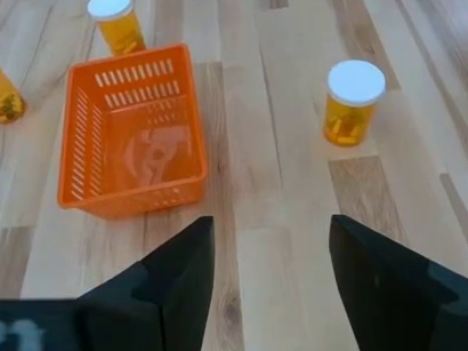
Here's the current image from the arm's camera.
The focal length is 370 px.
Suppose the cap seen at <111, 4> is pushed on its left side, camera view. Does it slide toward the pill bottle seen at <357, 84>?
[1] yes
[2] no
1
A person stands in front of the camera, facing it. Which of their hands, left or right, is nearer to the cap seen at <111, 4>?
[1] left
[2] right
2
If you kept only the pixel columns with index above width / 2, would the pill bottle seen at <357, 84> still be visible?
[1] no
[2] yes
2
